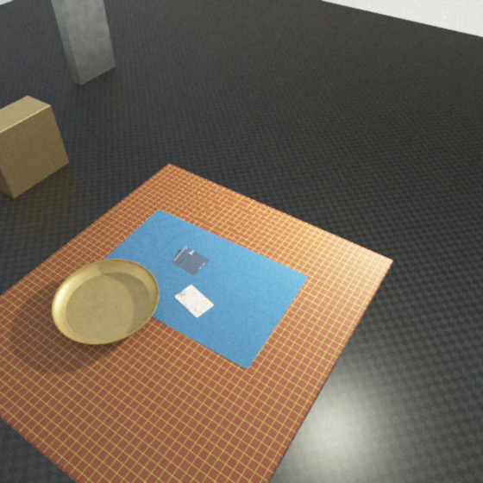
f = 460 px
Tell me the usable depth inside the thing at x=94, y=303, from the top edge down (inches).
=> 0.9
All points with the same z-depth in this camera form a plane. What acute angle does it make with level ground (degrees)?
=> 44
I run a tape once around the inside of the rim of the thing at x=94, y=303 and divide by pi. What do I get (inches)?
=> 9.6
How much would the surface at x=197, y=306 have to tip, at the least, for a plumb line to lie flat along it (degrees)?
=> 90
